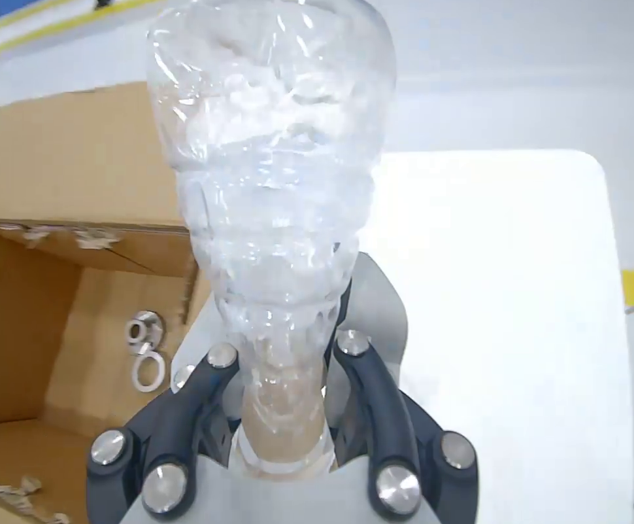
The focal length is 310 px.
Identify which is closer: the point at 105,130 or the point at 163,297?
the point at 105,130

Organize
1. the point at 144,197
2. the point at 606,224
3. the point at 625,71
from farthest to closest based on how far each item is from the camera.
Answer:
the point at 625,71 → the point at 606,224 → the point at 144,197

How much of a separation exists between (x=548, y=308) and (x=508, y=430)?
12.6cm

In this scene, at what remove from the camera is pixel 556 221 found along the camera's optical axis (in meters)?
0.354

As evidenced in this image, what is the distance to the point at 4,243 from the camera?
35.2 centimetres

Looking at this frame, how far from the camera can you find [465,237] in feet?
1.202

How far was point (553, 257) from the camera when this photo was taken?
0.344 metres

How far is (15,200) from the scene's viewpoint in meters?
0.283

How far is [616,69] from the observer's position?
40.44 inches

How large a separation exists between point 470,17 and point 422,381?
1.450 meters

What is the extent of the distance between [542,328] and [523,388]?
0.202ft

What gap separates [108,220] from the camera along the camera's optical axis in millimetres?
256

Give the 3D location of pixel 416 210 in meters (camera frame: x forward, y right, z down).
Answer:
(0.386, 0.115, -0.055)

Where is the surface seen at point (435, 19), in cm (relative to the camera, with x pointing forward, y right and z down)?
(123.4, 46.3, -93.7)

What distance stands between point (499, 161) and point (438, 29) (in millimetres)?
1159

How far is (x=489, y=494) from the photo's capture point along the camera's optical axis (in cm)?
29.4

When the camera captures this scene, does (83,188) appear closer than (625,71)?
Yes

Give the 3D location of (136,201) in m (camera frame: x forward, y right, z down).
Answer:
(0.251, -0.150, -0.047)

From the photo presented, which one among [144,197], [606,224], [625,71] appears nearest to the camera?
[144,197]

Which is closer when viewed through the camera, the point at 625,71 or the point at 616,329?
the point at 616,329

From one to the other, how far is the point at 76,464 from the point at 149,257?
0.744ft

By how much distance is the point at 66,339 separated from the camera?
41.7 cm

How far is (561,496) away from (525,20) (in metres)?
1.501
